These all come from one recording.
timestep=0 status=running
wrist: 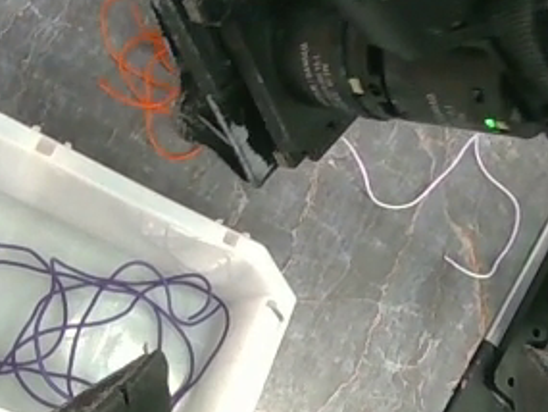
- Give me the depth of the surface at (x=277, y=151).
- 0.340 m.
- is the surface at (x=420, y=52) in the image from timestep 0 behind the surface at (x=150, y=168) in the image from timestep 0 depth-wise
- No.
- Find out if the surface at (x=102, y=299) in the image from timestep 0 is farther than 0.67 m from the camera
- No.
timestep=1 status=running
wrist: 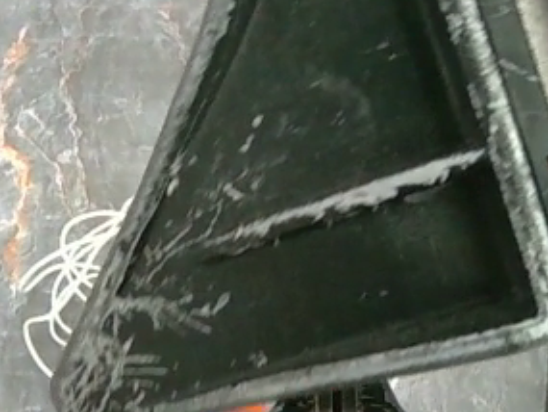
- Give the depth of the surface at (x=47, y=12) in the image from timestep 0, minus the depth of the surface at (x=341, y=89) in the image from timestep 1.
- 0.328 m.
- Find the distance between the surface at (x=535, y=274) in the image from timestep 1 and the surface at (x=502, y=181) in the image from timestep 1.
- 0.012 m.
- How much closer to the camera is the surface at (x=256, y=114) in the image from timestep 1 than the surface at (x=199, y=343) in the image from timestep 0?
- 0.303 m.
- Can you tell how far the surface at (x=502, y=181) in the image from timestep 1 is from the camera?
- 0.086 m.
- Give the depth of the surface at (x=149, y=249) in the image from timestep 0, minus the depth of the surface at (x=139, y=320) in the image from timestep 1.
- 0.280 m.
